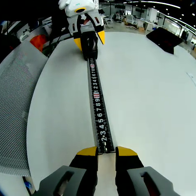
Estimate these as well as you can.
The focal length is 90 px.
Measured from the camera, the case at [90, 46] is 23cm away.
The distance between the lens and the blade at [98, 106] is 16cm.
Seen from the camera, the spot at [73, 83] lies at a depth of 20cm.
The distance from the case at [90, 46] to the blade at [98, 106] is 18cm.
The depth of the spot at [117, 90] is 18cm.
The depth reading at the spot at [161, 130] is 12cm.
